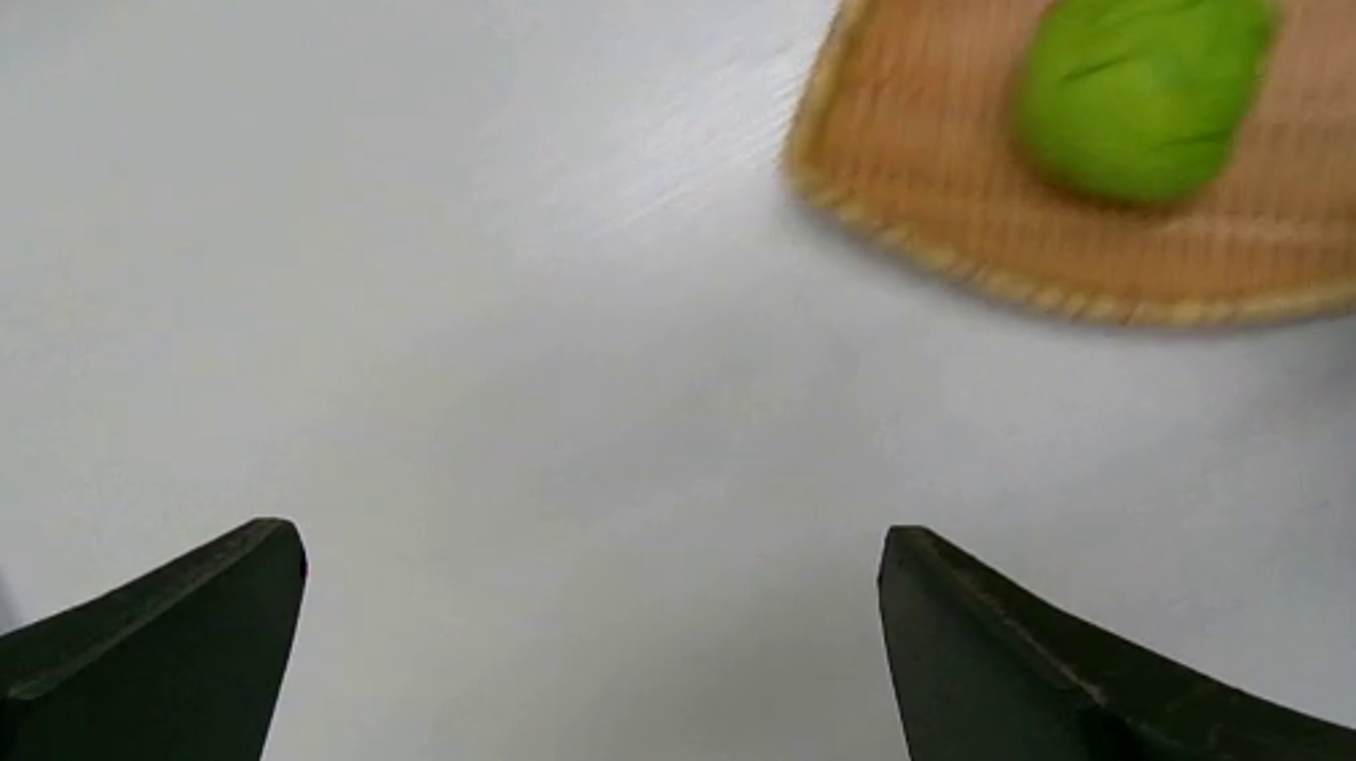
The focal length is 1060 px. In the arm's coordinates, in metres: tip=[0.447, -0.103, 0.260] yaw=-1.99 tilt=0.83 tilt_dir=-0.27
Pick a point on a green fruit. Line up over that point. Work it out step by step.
Green fruit: pixel (1145, 79)
Spot straight below the gripper: (719, 428)
Error right in the picture ≈ 0.123 m
Error up in the picture ≈ 0.104 m
Picture right, in the arm's axes = (cos(yaw), sin(yaw)) = (cos(-1.99), sin(-1.99)) = (-0.407, -0.913)
Picture up, in the arm's axes = (-sin(yaw), cos(yaw)) = (0.913, -0.407)
Move = error right × picture right + error up × picture up = 0.123 × (-0.407, -0.913) + 0.104 × (0.913, -0.407) = (0.045, -0.155) m
Goal = tip + move = (0.447, -0.103) + (0.045, -0.155) = (0.492, -0.258) m
Distance to move = √(0.045² + (-0.155)²) = 0.161 m
Lined up before the move (within 0.02 m)? 0.161 ≥ 0.02, so no
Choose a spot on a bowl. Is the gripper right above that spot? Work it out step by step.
Bowl: pixel (1287, 231)
Spot straight below the gripper: (719, 428)
Error right in the picture ≈ 0.182 m
Error up in the picture ≈ 0.067 m
Picture right, in the arm's axes = (cos(yaw), sin(yaw)) = (cos(-1.99), sin(-1.99)) = (-0.407, -0.913)
Picture up, in the arm's axes = (-sin(yaw), cos(yaw)) = (0.913, -0.407)
Move = error right × picture right + error up × picture up = 0.182 × (-0.407, -0.913) + 0.067 × (0.913, -0.407) = (-0.013, -0.193) m
Goal = tip + move = (0.447, -0.103) + (-0.013, -0.193) = (0.434, -0.296) m
Distance to move = √((-0.013)² + (-0.193)²) = 0.193 m
Lined up (within 0.02 m)? 0.193 ≥ 0.02, so no
